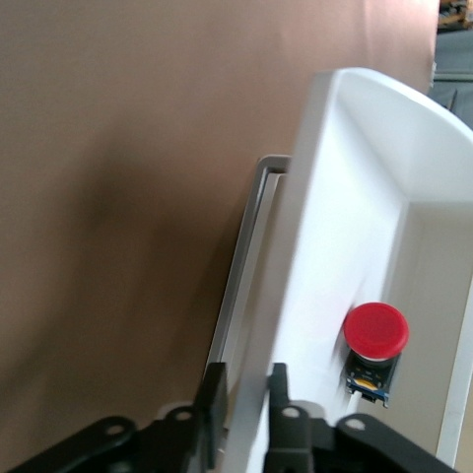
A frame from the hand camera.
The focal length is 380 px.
The estimated width of the red cap located at x=376, y=327 is four centimetres.
